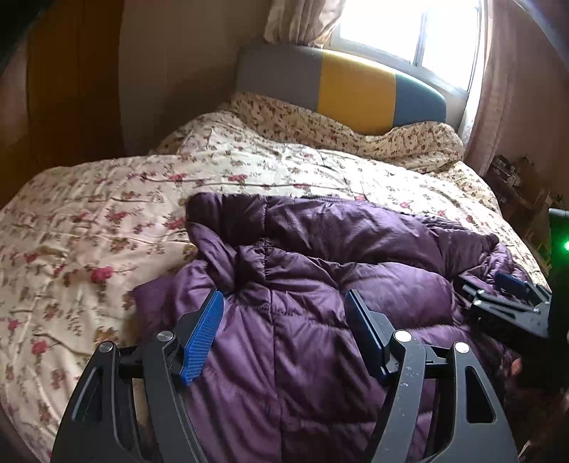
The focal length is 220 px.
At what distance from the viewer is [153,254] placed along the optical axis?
0.198 meters

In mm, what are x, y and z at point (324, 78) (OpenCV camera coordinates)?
(177, -696, 762)

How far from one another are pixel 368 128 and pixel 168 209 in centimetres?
93.6

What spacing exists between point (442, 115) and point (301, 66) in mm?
822

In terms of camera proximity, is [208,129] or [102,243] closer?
[102,243]

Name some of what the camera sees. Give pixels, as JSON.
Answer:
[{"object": "wooden wardrobe", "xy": [71, 89]}]

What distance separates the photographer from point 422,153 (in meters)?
0.892

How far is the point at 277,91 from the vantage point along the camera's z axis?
0.792 meters

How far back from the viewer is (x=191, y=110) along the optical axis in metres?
1.086

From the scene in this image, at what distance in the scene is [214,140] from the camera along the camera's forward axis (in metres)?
0.529

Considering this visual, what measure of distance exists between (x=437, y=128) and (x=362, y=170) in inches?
30.61

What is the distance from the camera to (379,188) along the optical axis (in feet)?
1.242

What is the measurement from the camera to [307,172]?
0.376 metres

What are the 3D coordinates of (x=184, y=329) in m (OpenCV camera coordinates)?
(-0.041, 0.037, 0.078)

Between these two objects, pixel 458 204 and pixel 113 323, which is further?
pixel 458 204

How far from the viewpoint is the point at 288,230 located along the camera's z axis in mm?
174

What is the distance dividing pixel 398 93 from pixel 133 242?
1.172 metres

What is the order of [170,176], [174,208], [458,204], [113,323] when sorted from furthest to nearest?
[458,204], [170,176], [174,208], [113,323]
